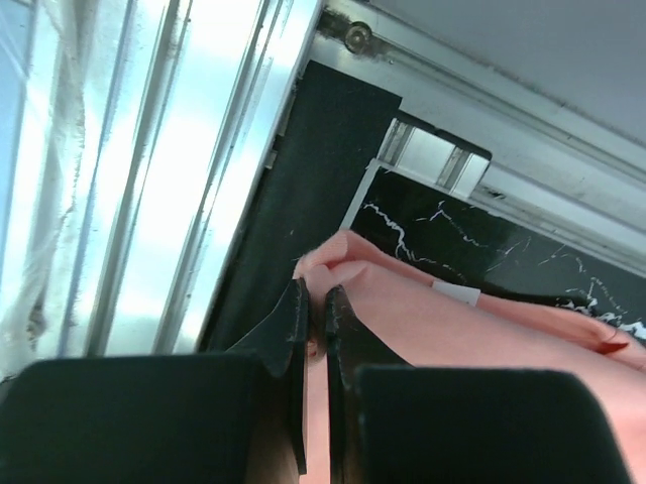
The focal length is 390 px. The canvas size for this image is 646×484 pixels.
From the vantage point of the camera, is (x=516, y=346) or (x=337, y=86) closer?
(x=337, y=86)

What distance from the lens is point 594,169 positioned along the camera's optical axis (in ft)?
0.669

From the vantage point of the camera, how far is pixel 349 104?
15.9cm

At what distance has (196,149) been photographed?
155mm

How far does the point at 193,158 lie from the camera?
157mm

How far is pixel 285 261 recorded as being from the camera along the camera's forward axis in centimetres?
18.0

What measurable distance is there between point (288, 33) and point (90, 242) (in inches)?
4.64

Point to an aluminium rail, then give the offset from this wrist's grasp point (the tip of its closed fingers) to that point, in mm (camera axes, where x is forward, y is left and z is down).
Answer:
[182,182], offset (11, 56, -45)

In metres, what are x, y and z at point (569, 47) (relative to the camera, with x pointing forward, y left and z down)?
(0.185, -0.117, -0.094)

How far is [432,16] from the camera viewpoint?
17.7 centimetres

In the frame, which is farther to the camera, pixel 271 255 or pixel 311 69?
pixel 271 255

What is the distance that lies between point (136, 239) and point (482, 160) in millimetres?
154

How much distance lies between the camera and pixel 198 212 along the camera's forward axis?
16.5 centimetres

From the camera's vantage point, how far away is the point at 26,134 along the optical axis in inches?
5.83

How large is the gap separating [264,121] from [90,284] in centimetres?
10.7

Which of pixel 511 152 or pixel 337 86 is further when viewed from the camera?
pixel 511 152

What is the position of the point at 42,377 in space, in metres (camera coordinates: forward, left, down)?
(0.034, 0.024, 0.011)

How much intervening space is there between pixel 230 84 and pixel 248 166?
0.103 ft
